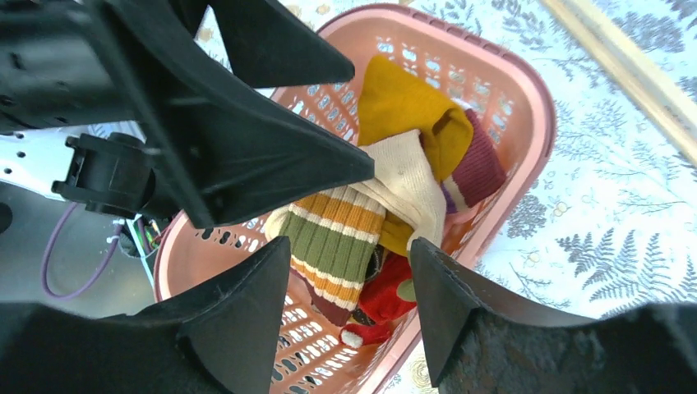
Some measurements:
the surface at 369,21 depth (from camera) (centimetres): 27.4
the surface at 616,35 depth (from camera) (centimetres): 35.5
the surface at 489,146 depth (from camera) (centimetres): 27.6
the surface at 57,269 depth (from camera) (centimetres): 51.7
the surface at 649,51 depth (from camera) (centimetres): 37.8
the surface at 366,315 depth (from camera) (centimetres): 29.6
